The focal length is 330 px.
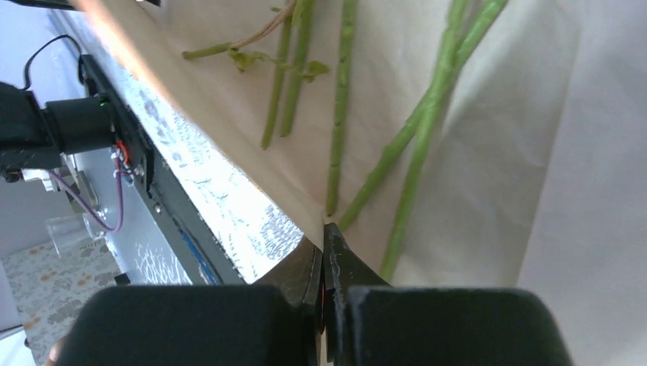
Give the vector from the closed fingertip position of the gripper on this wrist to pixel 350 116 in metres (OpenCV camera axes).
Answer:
(0.012, -0.051, 0.002)

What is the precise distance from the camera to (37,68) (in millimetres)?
596

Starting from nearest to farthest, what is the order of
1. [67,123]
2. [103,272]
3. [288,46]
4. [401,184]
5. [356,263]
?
[356,263] < [401,184] < [288,46] < [67,123] < [103,272]

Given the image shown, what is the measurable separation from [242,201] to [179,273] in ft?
0.75

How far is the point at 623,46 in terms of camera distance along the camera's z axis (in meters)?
0.08

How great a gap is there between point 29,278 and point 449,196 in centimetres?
252.7

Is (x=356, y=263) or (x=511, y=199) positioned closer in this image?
(x=356, y=263)

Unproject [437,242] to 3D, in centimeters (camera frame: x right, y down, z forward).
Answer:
(4.7, 2.4, 14.0)

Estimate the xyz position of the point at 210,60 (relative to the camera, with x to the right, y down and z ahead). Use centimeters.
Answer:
(-7.4, -8.1, 21.0)

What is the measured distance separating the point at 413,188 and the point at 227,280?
0.805 ft

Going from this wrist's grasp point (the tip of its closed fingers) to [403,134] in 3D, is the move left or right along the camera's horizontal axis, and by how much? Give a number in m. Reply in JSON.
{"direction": "right", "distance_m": 0.032}

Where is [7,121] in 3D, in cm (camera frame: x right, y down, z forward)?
(-31.2, -6.4, 31.9)

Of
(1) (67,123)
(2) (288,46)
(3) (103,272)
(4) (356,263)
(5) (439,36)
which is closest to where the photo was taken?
(4) (356,263)

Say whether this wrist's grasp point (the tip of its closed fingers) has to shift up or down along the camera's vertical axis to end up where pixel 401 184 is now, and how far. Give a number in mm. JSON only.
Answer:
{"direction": "up", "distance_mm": 19}

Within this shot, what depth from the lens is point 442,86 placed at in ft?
0.38

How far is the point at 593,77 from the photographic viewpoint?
0.09 metres

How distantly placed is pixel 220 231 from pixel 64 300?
2.16m

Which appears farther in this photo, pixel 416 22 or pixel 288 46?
pixel 288 46

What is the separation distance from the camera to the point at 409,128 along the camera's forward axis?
131 millimetres

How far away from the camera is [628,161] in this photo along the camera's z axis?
0.09 metres

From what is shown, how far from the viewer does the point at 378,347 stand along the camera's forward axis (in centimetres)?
2.9

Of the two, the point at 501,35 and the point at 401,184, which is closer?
the point at 501,35

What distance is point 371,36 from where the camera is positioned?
131 mm

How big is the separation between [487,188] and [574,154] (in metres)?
0.03

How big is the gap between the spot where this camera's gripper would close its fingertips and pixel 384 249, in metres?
0.03

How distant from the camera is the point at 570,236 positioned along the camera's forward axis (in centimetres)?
10.5

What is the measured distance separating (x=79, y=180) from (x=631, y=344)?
913 mm
